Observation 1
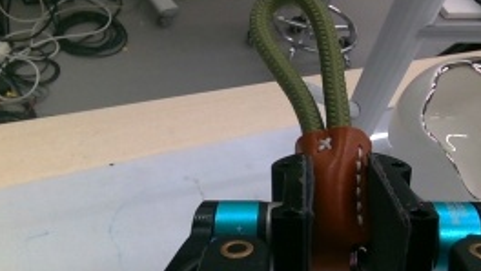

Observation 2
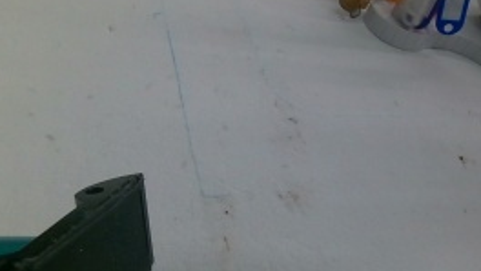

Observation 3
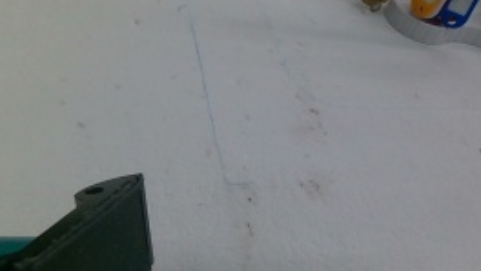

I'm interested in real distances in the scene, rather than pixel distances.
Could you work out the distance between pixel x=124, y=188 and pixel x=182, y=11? around 21.2 centimeters
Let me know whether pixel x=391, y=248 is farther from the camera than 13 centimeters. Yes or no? yes
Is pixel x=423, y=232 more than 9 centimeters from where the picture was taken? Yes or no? yes
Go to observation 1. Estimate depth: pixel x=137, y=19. around 154.4 centimeters
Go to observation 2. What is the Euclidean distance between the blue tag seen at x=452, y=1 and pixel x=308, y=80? around 14.0 centimeters
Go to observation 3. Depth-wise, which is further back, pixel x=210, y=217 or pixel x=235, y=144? pixel x=235, y=144
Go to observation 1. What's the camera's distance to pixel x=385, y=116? around 39.1 centimeters
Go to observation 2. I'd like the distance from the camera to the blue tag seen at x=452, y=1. around 29.3 centimeters
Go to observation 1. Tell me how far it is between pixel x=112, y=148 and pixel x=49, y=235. around 9.9 centimeters
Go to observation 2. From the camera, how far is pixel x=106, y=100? around 21.4 centimeters
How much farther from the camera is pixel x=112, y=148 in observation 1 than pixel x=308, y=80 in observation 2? 10.6 centimeters
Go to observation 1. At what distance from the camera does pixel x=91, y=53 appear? around 138.9 centimeters
